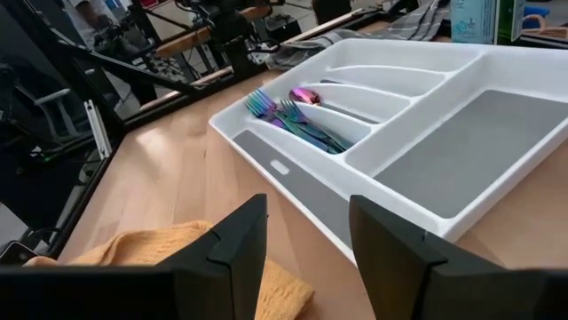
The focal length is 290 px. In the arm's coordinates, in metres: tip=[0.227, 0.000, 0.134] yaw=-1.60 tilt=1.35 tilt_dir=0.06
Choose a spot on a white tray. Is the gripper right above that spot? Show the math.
White tray: pixel (448, 110)
Where the gripper would land: below the image
Offset right in the image ≈ 0.150 m
Offset up in the image ≈ 0.234 m
Image right, in the arm's axes = (cos(yaw), sin(yaw)) = (cos(-1.60), sin(-1.60)) = (-0.029, -1.000)
Image up, in the arm's axes = (-sin(yaw), cos(yaw)) = (1.000, -0.029)
Move = offset right * image right + offset up * image up = 0.150 * (-0.029, -1.000) + 0.234 * (1.000, -0.029) = (0.230, -0.157) m
New position = tip + move = (0.227, 0.000) + (0.230, -0.157) = (0.457, -0.157) m
Distance to move = sqrt(0.230^2 + (-0.157)^2) = 0.278 m
Lined up (within 0.02 m)? 0.278 >= 0.02, so no
